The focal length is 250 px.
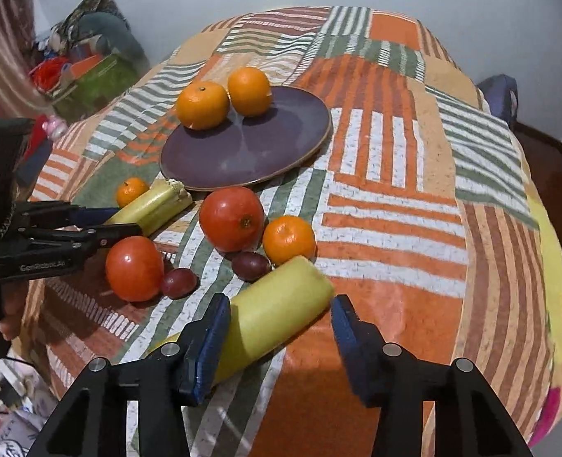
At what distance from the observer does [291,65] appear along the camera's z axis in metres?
0.363

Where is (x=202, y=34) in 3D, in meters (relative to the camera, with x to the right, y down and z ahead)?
(-0.185, -0.466, 0.458)

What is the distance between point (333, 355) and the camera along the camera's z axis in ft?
0.424

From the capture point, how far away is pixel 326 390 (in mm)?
116

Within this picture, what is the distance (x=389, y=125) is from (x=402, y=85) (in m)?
0.166

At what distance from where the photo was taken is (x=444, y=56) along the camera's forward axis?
0.365m

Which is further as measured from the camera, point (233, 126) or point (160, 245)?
point (233, 126)

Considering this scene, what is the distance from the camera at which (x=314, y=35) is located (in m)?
0.406

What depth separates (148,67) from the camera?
1.262 m

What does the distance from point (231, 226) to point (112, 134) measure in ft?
1.121

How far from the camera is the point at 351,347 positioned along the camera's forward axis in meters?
0.081

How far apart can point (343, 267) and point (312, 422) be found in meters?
0.098

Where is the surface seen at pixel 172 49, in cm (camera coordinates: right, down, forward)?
(-64.9, -108.7, 115.7)

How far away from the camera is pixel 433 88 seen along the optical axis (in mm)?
332

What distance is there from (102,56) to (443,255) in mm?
1764

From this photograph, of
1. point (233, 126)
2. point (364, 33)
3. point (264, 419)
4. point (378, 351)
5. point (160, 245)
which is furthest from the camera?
point (364, 33)

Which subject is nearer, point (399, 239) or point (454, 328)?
point (454, 328)

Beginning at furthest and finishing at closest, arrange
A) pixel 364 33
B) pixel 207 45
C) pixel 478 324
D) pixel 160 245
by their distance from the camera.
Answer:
pixel 207 45, pixel 364 33, pixel 160 245, pixel 478 324

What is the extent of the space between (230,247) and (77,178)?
1.106 ft

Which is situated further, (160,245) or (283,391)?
(160,245)

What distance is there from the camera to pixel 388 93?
11.00 inches

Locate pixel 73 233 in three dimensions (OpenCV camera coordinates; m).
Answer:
(-0.146, 0.002, 0.136)

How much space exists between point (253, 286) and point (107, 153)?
11.91 inches
